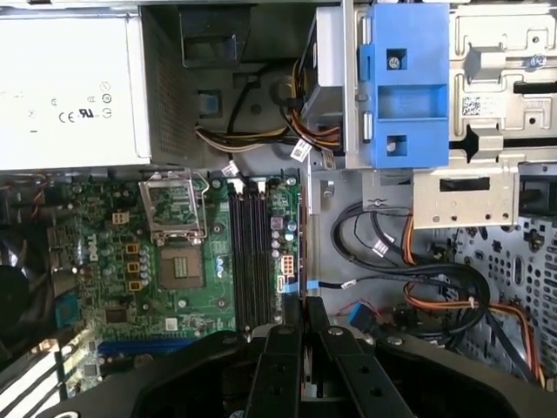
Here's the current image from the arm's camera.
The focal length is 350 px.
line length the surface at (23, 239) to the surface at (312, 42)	249 mm
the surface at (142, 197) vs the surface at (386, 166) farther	the surface at (142, 197)
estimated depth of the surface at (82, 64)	179 mm
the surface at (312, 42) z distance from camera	199 mm
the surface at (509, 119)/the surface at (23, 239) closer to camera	the surface at (509, 119)
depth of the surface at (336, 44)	181 mm
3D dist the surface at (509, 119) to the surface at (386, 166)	77 mm
